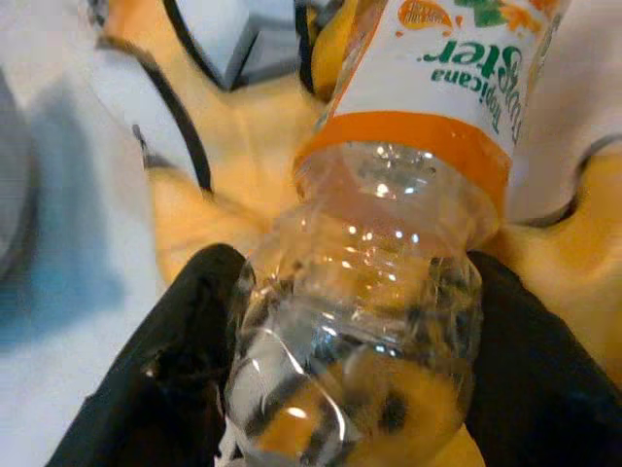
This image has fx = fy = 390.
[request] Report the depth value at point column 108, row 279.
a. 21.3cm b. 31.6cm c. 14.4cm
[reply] a. 21.3cm
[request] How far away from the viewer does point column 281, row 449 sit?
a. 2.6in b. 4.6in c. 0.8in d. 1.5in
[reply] a. 2.6in
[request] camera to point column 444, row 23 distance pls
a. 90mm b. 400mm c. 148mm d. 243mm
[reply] a. 90mm
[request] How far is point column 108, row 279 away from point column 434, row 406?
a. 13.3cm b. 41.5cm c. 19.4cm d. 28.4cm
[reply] c. 19.4cm
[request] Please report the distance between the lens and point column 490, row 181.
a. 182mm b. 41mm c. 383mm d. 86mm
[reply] d. 86mm
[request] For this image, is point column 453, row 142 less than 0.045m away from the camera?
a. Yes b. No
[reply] b. No
